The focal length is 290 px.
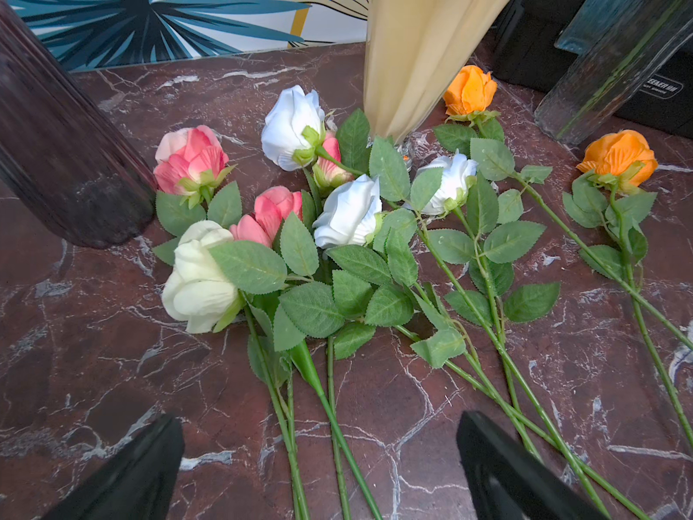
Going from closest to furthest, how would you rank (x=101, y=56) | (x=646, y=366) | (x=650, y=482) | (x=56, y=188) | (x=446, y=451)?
(x=56, y=188) → (x=446, y=451) → (x=650, y=482) → (x=646, y=366) → (x=101, y=56)

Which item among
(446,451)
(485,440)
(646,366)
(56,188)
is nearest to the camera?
(485,440)

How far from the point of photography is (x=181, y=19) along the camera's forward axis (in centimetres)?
38.2

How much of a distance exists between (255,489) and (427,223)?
297 mm

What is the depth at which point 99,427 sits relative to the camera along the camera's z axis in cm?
21.6

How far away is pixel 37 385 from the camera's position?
21.8cm

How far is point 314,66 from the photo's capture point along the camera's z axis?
0.433 metres

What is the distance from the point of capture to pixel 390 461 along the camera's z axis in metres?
0.248

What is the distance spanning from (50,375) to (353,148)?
33.4 cm

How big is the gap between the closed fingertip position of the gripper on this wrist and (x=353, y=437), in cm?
18.0

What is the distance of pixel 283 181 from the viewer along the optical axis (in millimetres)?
342

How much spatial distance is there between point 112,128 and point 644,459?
21.49 inches

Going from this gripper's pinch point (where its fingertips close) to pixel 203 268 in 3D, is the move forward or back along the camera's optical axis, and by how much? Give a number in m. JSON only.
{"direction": "forward", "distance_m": 0.121}

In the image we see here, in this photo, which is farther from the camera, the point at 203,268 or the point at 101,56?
the point at 101,56

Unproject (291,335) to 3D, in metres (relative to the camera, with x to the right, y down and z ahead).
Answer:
(-0.045, 0.056, 0.228)

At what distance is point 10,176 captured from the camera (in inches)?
7.26

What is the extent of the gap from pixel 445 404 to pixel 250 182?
297 mm

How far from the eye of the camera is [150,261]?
0.903 feet

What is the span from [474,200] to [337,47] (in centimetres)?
32.8

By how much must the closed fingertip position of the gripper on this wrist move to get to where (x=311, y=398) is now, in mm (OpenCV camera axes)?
(-23, 65, 160)

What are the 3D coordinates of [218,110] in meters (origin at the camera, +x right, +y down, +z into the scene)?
(-0.169, -0.185, 0.369)

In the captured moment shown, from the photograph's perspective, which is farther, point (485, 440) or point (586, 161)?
point (586, 161)

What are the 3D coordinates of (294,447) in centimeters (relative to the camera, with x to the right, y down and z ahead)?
(-4.3, 14.2, 23.3)

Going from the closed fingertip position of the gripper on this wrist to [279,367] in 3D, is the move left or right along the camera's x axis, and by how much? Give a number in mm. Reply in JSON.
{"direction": "left", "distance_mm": 47}

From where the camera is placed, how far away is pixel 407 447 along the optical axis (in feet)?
0.837

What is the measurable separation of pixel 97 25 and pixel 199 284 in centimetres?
39.8
